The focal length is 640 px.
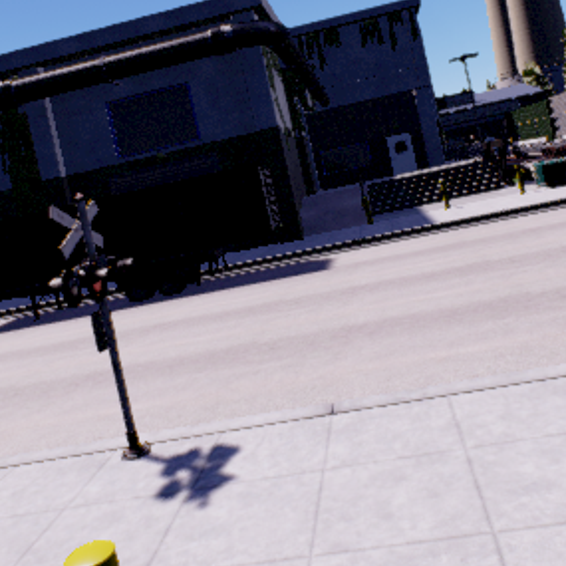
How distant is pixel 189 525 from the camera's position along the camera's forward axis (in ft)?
18.2

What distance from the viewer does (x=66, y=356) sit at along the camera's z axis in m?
14.9

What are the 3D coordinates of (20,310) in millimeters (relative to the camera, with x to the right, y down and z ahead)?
(-9990, 894, 24635)

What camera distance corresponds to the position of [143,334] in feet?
50.6

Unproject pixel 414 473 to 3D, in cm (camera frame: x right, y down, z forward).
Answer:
(108, 152, 552)

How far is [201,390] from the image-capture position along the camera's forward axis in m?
10.0

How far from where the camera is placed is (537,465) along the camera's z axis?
520cm

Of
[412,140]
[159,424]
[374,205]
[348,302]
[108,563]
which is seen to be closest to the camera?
[108,563]

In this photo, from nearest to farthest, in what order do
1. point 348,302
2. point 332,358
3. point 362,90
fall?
point 332,358 → point 348,302 → point 362,90

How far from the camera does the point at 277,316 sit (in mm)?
14083

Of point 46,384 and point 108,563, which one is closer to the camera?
point 108,563

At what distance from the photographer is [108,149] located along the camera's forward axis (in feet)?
91.7

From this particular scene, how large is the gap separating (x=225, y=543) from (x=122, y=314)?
48.5 ft

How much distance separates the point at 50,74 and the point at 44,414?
19.7m

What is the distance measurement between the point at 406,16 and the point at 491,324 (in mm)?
49094

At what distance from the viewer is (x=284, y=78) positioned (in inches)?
1391

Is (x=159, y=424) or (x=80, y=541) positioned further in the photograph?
(x=159, y=424)

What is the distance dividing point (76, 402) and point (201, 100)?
1886 cm

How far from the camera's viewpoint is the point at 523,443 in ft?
18.3

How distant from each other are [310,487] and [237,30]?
2241cm

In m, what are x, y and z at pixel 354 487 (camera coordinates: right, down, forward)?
(0.59, 1.63, 5.52)

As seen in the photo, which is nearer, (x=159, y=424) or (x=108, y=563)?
(x=108, y=563)

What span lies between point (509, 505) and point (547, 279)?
8.18m
